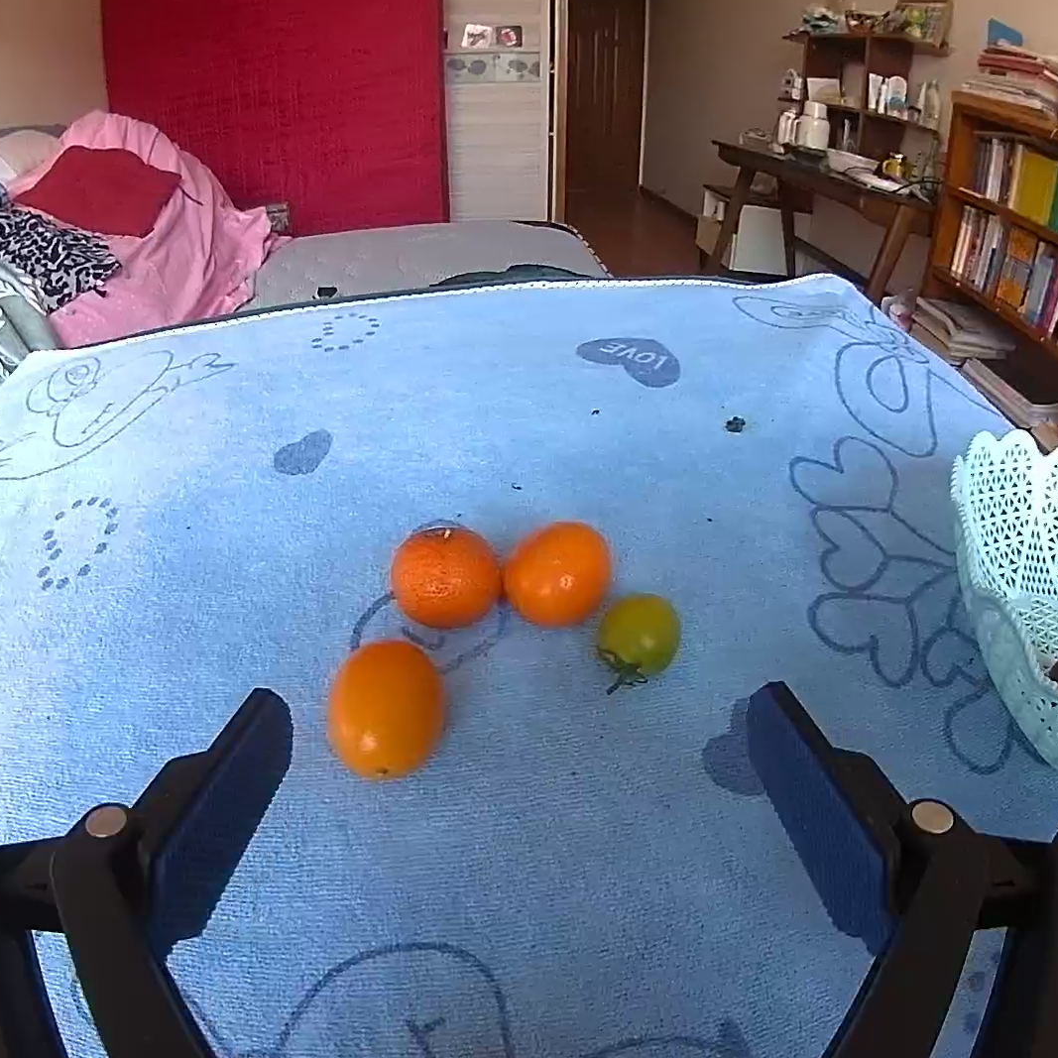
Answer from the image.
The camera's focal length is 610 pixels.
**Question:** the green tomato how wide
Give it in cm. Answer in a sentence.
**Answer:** The physical width of the green tomato comes out to 3.0 centimeters.

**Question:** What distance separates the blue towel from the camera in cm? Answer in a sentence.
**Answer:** In camera coordinates, the blue towel has a depth of 32.4 centimeters.

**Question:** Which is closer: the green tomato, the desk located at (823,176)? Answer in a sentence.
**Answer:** Of the desk and the green tomato, the one nearer the lens is the green tomato.

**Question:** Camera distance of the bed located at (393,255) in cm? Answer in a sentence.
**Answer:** Along the camera's viewing axis, the bed is 174.2 centimeters out.

